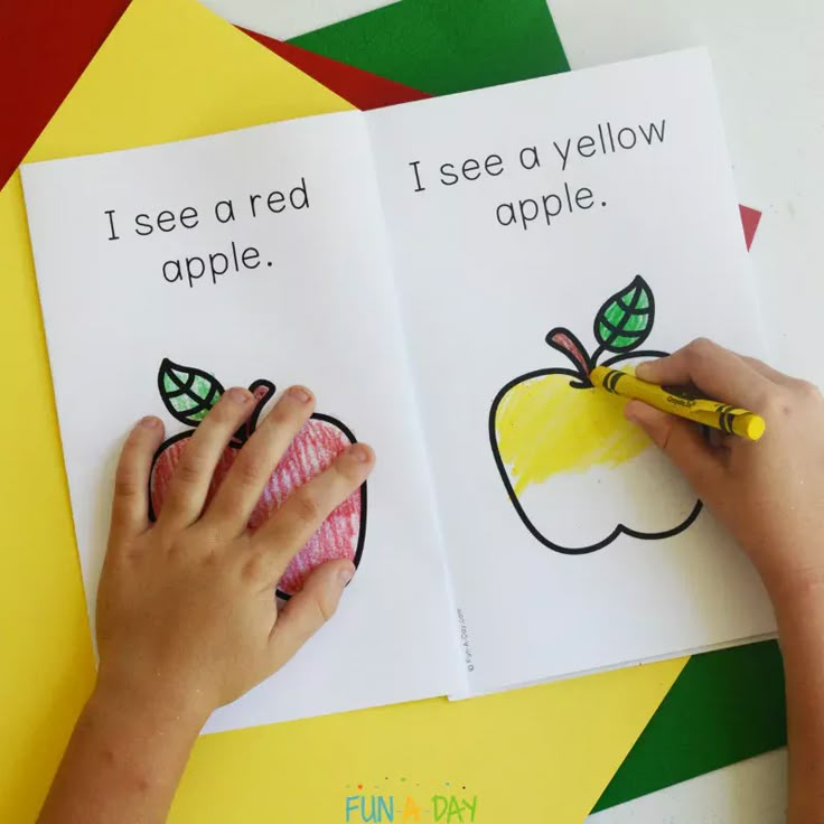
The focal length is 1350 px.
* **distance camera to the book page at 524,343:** 19.7 inches
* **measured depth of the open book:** 19.7 inches
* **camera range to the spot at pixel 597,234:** 19.9 inches
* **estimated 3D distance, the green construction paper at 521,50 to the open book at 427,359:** 4.9 inches
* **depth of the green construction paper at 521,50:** 20.3 inches
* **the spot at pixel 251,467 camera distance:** 19.0 inches
